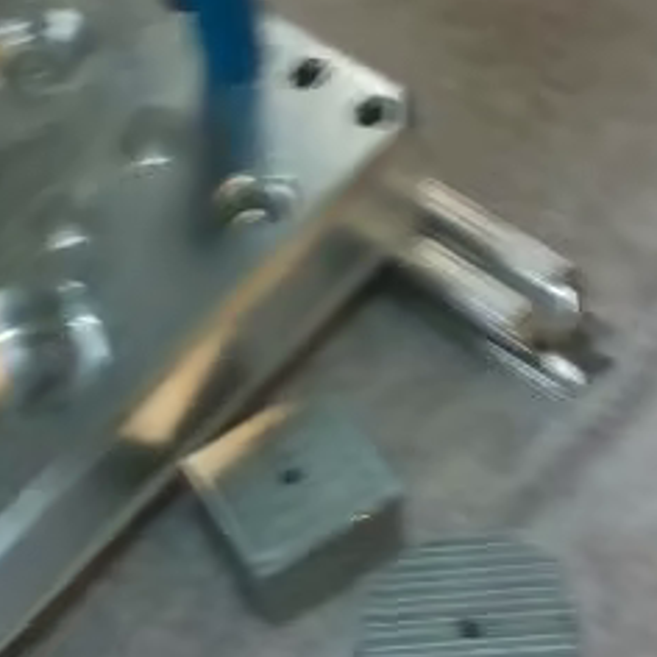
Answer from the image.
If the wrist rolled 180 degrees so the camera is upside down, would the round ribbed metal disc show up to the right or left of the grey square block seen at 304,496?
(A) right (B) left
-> B
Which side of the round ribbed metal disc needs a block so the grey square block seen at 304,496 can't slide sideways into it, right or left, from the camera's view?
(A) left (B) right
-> A
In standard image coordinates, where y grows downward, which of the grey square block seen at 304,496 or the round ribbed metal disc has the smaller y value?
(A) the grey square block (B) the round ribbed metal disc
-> A
